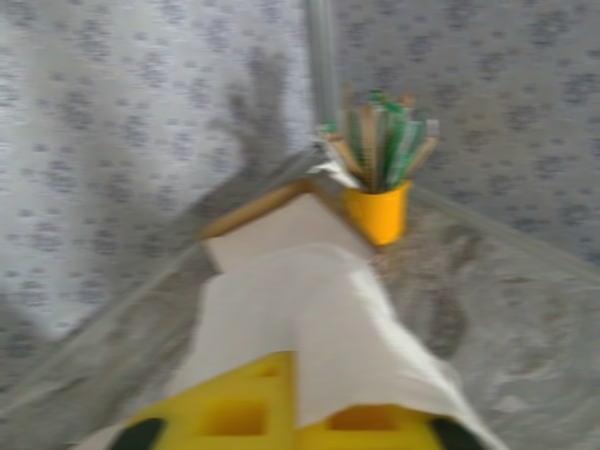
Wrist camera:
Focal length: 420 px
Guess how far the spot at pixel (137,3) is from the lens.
That's 508 mm.
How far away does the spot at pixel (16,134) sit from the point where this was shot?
It's roughly 471 mm from the lens.
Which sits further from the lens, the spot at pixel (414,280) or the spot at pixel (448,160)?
That's the spot at pixel (448,160).
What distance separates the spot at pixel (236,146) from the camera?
The camera is 746 mm from the spot at pixel (236,146).
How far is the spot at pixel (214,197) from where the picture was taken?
762 mm or so.
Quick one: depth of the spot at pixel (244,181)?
It's roughly 802 mm from the lens.
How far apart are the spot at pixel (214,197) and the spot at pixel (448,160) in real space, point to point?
Approximately 423 mm.
